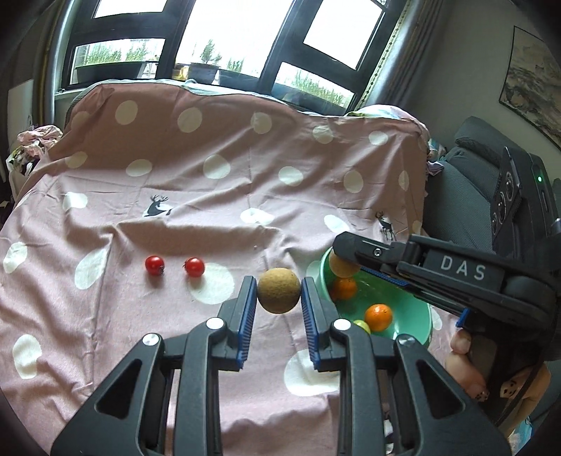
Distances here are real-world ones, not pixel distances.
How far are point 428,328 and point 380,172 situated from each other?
50.0cm

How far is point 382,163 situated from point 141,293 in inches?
27.28

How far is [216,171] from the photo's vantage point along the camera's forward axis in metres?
0.472

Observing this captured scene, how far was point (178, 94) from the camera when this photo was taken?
16.92 inches

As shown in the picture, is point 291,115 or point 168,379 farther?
point 291,115

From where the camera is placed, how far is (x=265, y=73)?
0.960 meters

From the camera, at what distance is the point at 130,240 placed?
26.7cm

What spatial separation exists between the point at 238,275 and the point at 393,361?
27.3 centimetres

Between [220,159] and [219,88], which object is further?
[219,88]

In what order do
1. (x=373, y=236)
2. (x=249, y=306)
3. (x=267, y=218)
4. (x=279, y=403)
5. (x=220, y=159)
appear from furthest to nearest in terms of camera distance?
(x=373, y=236), (x=220, y=159), (x=267, y=218), (x=279, y=403), (x=249, y=306)

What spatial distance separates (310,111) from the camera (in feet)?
4.246

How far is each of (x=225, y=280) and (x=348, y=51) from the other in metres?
1.506

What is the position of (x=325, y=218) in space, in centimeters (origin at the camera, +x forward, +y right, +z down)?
(51.1, 10.7, -2.8)

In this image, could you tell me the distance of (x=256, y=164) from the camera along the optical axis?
52.1 cm

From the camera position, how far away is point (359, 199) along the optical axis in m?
0.600

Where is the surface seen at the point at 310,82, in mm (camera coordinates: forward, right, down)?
(1139, 189, -942)

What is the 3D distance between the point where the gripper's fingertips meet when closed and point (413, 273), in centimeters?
8.0

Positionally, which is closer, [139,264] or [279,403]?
[279,403]

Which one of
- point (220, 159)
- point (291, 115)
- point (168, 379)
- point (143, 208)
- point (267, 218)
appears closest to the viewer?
point (168, 379)

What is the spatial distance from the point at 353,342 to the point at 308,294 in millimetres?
40

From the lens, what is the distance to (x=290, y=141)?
23.08 inches

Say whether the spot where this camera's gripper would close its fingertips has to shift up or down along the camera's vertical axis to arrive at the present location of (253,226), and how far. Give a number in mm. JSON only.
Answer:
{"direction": "up", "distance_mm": 40}

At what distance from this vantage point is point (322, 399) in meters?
0.171

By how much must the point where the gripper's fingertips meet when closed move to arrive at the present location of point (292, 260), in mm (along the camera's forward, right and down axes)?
(202, 18, 13)

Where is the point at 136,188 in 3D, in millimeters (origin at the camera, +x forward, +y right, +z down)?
(366, -300, -85)

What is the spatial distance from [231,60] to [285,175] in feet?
3.107

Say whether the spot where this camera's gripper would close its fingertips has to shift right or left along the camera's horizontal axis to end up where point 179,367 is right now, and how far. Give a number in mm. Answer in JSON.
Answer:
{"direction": "left", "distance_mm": 38}
